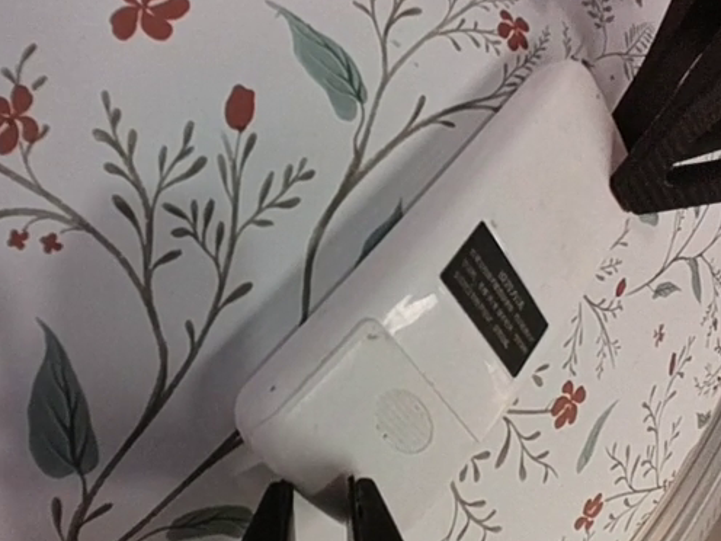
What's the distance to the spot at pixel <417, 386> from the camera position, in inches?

about 3.9 in

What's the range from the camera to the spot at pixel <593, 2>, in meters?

about 0.157 m

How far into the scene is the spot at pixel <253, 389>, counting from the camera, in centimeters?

about 9.1 cm

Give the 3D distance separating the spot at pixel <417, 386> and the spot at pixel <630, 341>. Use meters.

about 0.122 m

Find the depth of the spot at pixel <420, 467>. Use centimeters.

about 10.3 cm

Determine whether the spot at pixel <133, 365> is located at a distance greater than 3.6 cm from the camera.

yes

